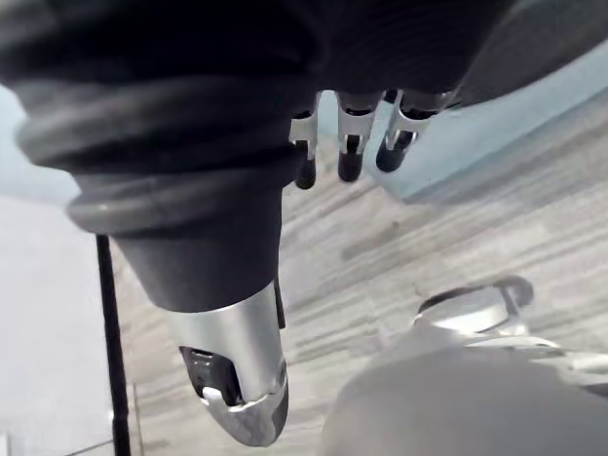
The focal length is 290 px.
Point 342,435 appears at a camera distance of 19.9 centimeters.
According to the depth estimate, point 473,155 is 49.7 centimeters from the camera.
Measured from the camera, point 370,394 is 22.0 centimeters away.
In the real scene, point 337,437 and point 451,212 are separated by 43.6 centimeters, point to point.
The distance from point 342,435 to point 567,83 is 49.3 centimeters.
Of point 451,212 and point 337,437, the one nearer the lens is point 337,437.
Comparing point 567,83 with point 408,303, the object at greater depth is point 408,303.
